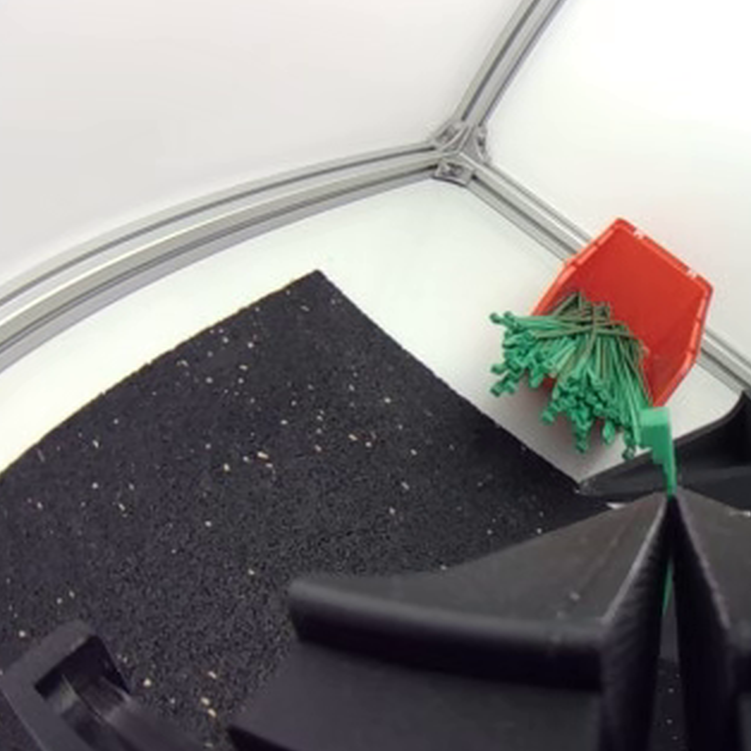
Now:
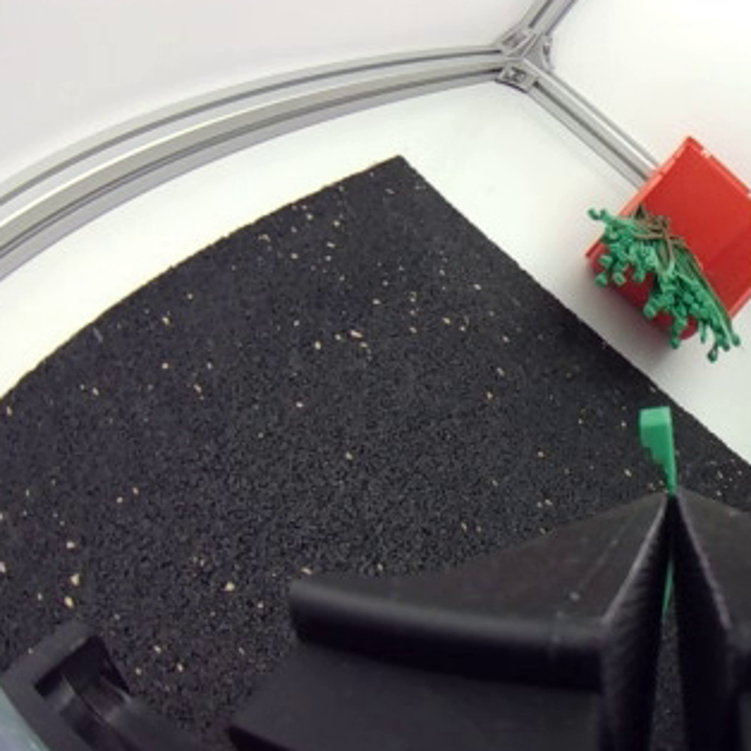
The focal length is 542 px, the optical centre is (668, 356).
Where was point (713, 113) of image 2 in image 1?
[652, 187]
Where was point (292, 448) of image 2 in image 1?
[201, 564]
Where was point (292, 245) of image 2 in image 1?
[208, 369]
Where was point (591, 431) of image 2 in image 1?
[502, 540]
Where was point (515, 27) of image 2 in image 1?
[448, 122]
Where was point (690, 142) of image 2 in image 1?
[619, 224]
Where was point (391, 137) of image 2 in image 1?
[314, 250]
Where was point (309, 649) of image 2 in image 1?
on the gripper
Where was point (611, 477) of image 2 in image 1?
hidden
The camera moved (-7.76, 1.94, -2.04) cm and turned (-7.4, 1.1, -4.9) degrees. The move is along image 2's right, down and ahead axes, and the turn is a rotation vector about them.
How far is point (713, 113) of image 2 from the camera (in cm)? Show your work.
Match in image 1: (652, 187)
Lens distortion: too large to triangulate
Estimated depth ≈ 70.8 cm
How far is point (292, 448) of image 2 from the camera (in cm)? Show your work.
Match in image 1: (201, 564)
Lens distortion: too large to triangulate
Estimated depth ≈ 22.5 cm
